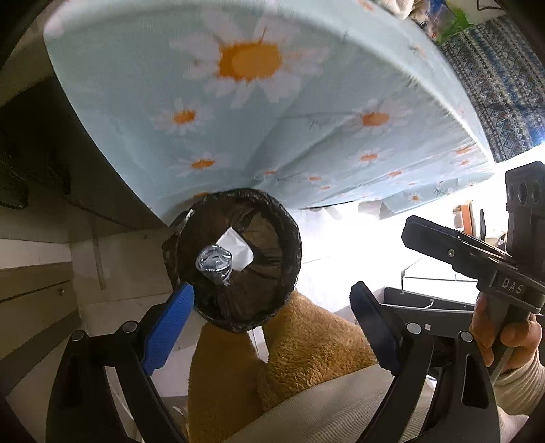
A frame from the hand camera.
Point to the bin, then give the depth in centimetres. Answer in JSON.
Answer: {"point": [289, 234], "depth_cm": 41.4}
